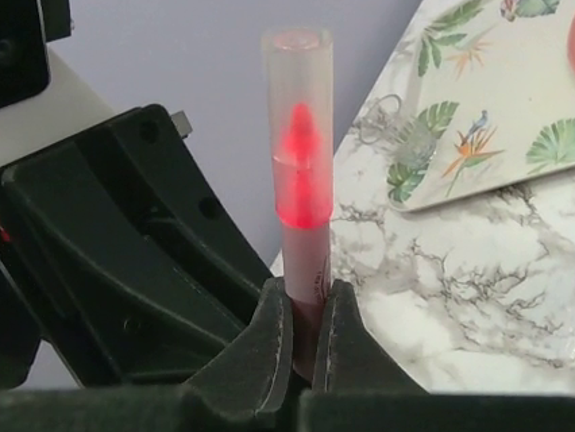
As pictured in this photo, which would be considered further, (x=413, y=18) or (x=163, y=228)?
(x=413, y=18)

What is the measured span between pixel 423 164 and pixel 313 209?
0.51 metres

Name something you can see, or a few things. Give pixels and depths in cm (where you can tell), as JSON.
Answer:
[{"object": "barrel", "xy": [304, 265], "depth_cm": 12.1}, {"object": "clear cap", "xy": [296, 101]}]

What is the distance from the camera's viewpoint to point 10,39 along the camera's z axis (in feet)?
0.53

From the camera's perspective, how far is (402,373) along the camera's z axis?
82 mm

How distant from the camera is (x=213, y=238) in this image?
16.9 cm

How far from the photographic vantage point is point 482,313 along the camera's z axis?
17.52 inches

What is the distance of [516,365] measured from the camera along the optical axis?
1.305 feet

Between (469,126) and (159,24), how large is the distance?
0.40 meters

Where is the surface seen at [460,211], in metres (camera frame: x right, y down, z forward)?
(0.176, -0.005, 0.523)

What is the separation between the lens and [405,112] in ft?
2.19

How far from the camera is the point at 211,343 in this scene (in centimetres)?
14.8

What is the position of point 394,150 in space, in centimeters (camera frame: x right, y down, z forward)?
(12.9, -7.8, 62.7)

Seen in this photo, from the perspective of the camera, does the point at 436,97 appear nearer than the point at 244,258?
No

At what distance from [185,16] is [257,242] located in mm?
321

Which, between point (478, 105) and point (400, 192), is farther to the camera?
point (400, 192)

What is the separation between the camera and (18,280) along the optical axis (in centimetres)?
17.3

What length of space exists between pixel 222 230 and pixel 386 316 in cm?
39.8
